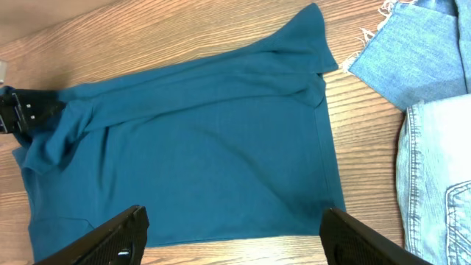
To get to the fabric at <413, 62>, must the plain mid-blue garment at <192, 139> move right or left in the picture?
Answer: right
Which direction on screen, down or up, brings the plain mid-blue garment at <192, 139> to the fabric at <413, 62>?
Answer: up
